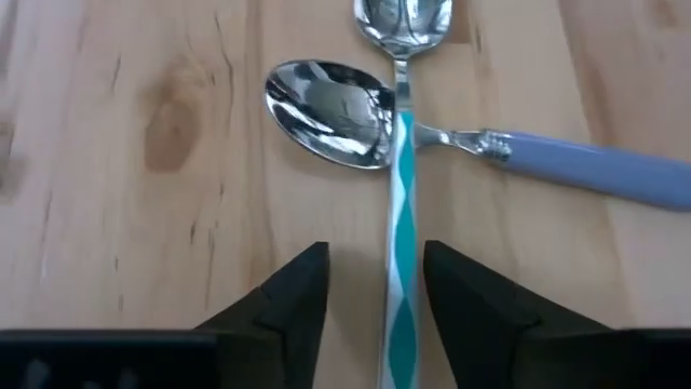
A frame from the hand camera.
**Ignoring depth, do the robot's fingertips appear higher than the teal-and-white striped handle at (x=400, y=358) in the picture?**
Yes.

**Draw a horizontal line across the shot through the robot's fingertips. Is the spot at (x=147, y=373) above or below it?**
Below.

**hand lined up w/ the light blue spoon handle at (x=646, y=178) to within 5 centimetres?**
No

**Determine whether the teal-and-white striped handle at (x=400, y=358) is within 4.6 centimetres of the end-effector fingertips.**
Yes

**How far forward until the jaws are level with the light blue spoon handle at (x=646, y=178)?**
Approximately 14 millimetres.

